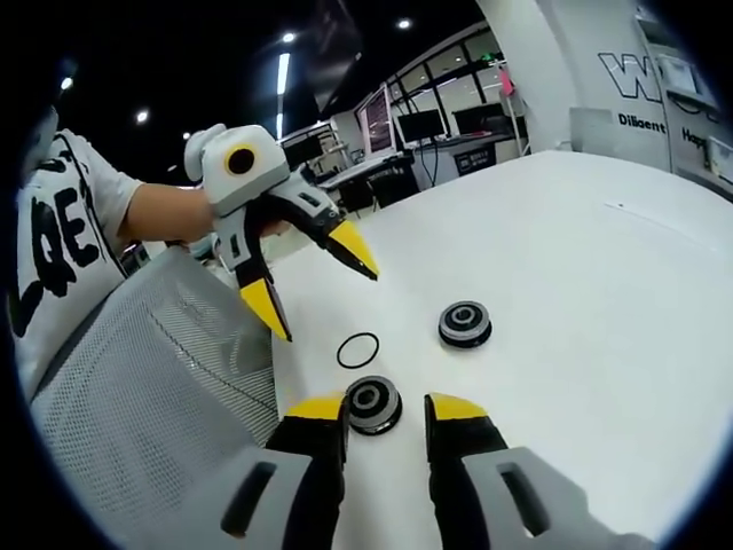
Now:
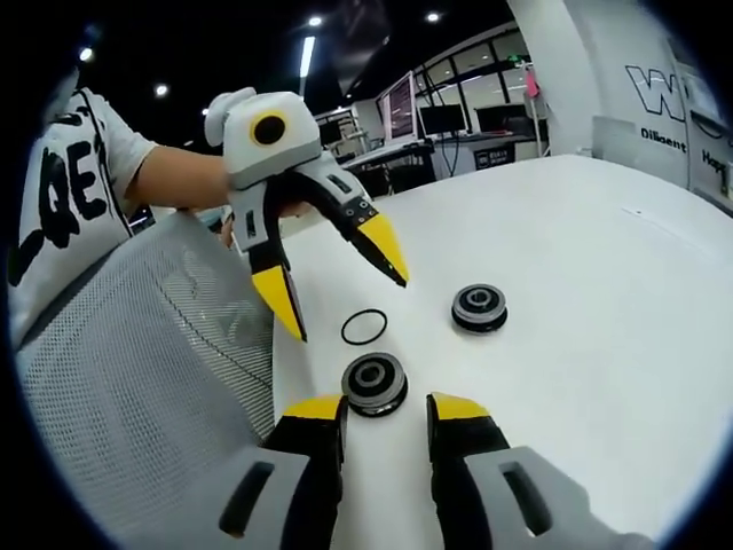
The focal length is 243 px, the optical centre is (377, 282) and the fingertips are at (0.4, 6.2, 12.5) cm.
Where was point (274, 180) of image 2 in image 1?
[252, 204]
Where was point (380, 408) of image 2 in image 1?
[378, 426]
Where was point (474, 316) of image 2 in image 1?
[460, 334]
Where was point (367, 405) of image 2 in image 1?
[365, 425]
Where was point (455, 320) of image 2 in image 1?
[442, 338]
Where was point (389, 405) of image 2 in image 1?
[386, 423]
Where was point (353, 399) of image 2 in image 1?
[352, 419]
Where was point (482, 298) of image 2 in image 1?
[466, 315]
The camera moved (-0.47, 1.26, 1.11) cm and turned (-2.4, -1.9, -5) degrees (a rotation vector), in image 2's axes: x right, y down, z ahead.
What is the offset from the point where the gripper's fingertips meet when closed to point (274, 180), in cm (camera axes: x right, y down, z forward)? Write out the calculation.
In image 1: (252, 204)
Lens distortion: too large to triangulate
Depth by eye ≈ 17.1 cm
Right of the camera ≈ -8.3 cm
Down from the camera ≈ -8.2 cm
From the fingertips = (right, down, depth) − fingertips = (-8.3, -8.2, 17.1) − (0.4, 6.2, 12.5) = (-8.7, -14.4, 4.6) cm
Is that point where the fingertips would close? no
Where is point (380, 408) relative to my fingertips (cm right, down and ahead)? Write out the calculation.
In image 1: (378, 426)
Lens distortion: too large to triangulate
Depth by eye ≈ 13.3 cm
Right of the camera ≈ 0.2 cm
Down from the camera ≈ 7.6 cm
From the fingertips = (right, down, depth) − fingertips = (0.2, 7.6, 13.3) − (0.4, 6.2, 12.5) = (-0.2, 1.4, 0.8) cm
Is that point where the fingertips would close? maybe
